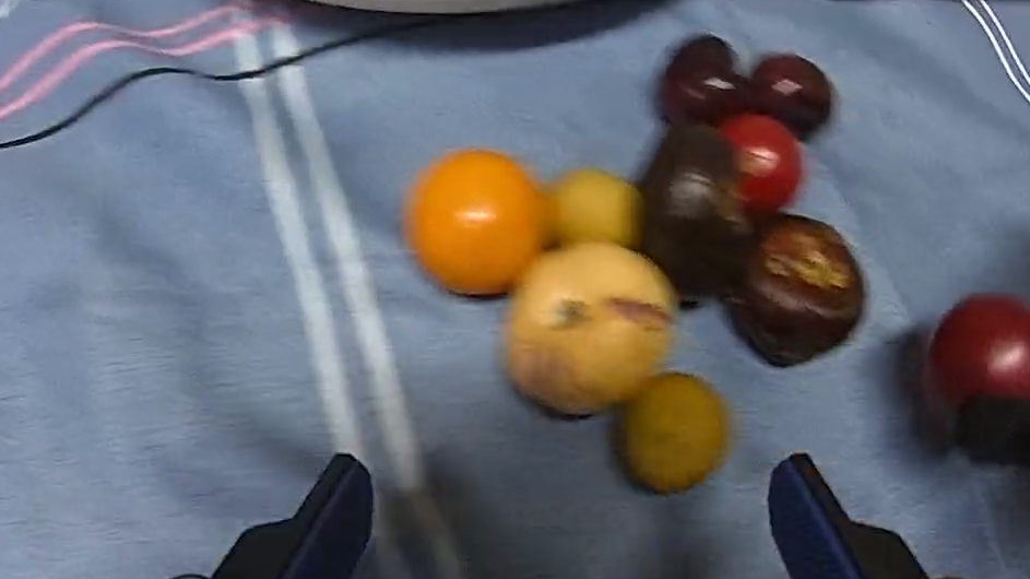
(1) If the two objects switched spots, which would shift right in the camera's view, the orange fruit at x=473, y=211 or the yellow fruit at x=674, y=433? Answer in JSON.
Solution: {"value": "the orange fruit"}
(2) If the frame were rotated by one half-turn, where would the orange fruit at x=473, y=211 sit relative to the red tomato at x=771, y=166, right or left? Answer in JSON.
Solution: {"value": "right"}
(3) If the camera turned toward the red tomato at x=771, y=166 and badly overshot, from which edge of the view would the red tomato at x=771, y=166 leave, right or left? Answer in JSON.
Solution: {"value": "left"}
